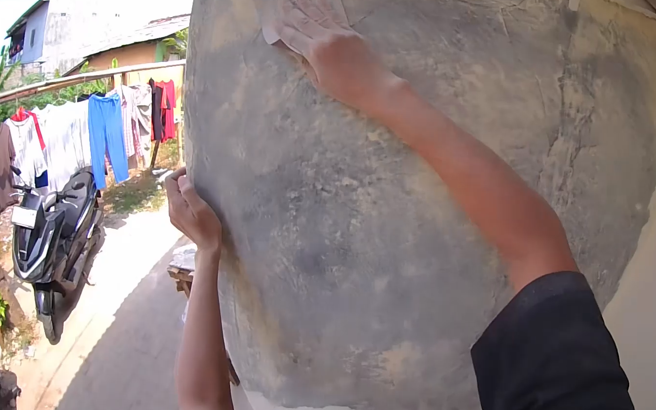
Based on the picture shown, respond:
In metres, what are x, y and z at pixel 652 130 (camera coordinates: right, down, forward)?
(0.531, -0.128, 0.261)

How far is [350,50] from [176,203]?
294 millimetres

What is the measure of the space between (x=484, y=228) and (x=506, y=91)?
185mm

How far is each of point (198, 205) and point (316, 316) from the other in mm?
265

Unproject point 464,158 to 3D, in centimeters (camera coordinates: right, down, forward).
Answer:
(12.2, -4.2, 24.8)

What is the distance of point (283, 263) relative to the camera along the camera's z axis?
44.8 centimetres

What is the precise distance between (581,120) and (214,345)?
58.4 centimetres

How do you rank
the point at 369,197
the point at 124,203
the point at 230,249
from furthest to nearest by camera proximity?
the point at 124,203
the point at 230,249
the point at 369,197

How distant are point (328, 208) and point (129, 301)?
2.365 meters

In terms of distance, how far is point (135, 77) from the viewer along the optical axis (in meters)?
2.477

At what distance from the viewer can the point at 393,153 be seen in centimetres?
35.6

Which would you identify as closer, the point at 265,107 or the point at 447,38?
the point at 447,38

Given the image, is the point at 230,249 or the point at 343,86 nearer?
the point at 343,86

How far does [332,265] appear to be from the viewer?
436 mm

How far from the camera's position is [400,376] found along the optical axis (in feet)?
1.812

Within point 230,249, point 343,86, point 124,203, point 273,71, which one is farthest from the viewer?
point 124,203

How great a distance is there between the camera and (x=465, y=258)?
40.0 cm

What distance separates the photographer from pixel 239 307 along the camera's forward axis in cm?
51.0

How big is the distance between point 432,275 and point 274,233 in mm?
241

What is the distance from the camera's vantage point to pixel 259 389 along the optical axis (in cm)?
65.0

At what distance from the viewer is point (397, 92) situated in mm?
272

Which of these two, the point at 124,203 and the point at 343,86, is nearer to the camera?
the point at 343,86

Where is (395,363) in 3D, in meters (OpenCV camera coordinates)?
(0.125, 0.320, 0.532)
